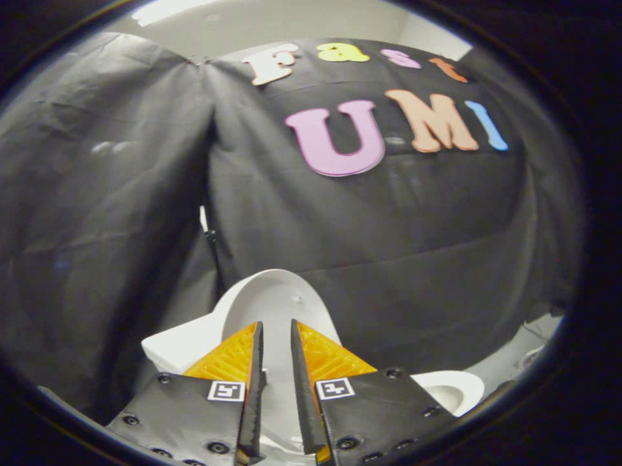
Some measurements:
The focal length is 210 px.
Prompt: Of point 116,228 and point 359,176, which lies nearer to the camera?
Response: Point 116,228.

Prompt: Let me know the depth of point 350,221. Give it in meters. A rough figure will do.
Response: 0.64 m.

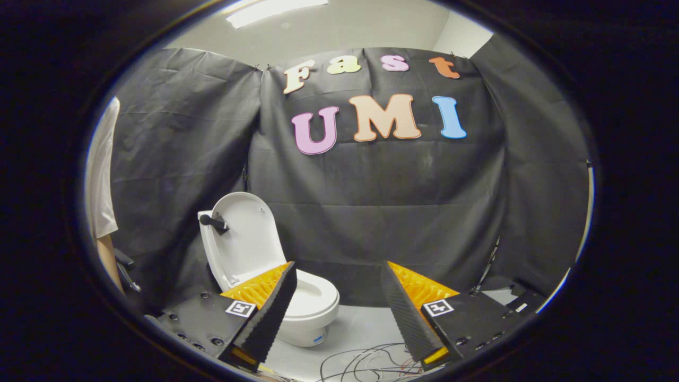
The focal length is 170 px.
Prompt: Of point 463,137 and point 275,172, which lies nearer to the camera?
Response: Point 463,137.

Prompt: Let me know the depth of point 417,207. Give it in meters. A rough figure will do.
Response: 0.81 m.

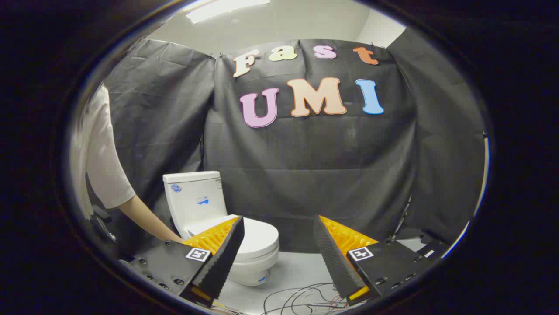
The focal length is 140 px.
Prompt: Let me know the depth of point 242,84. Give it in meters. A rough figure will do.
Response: 0.89 m.

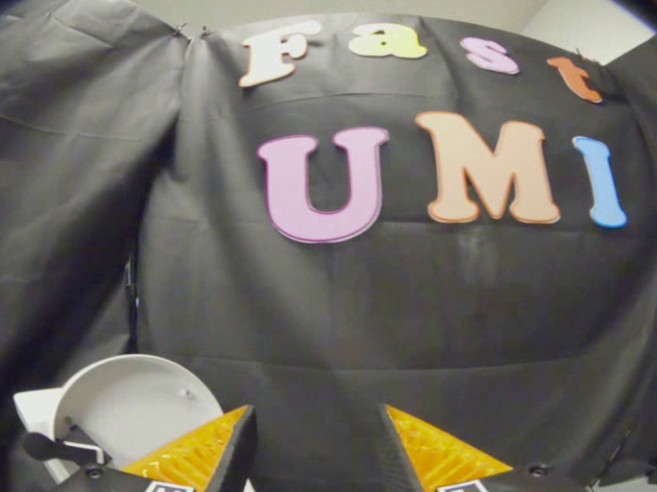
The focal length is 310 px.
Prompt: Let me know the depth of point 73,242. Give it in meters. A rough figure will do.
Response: 0.49 m.

